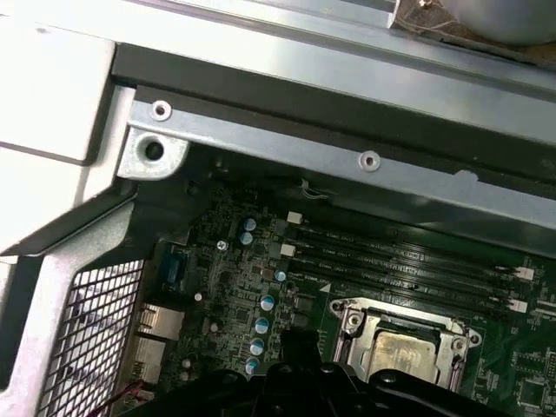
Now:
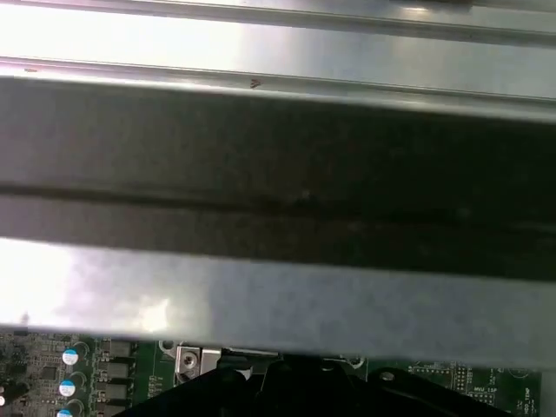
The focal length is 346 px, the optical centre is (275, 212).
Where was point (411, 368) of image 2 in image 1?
[515, 355]
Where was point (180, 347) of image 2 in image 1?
[347, 310]
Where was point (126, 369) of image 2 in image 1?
[307, 320]
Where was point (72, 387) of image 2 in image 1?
[265, 327]
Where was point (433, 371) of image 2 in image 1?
[531, 358]
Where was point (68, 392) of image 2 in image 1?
[261, 330]
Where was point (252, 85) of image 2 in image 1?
hidden
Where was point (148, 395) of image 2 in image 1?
[315, 343]
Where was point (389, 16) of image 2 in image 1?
[524, 81]
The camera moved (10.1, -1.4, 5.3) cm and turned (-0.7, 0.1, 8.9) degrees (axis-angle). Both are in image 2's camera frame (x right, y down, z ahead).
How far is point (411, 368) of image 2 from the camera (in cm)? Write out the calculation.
In image 1: (515, 355)
Lens distortion: small
With the camera's turn undone = (515, 355) rotated by (0.7, -0.1, -8.9) degrees = (532, 311)
Disparity in x = 532 - 411 = 121 px
Pixels from centre = 532 - 275 = 257 px
Depth = (focal length * move right - pixels from centre * move ahead) / disparity = (346 * 10.1 - 257 * 5.3) / 121 = (3494.6 - 1362.1) / 121 = 2132.5 / 121 = 17.6 cm
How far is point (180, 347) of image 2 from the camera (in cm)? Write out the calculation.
In image 1: (347, 310)
Lens distortion: small
With the camera's turn undone = (347, 310) rotated by (0.7, -0.1, -8.9) degrees = (360, 293)
Disparity in x = 360 - 180 = 180 px
Pixels from centre = 360 - 275 = 85 px
Depth = (focal length * move right - pixels from centre * move ahead) / disparity = (346 * 10.1 - 85 * 5.3) / 180 = (3494.6 - 450.5) / 180 = 3044.1 / 180 = 16.9 cm
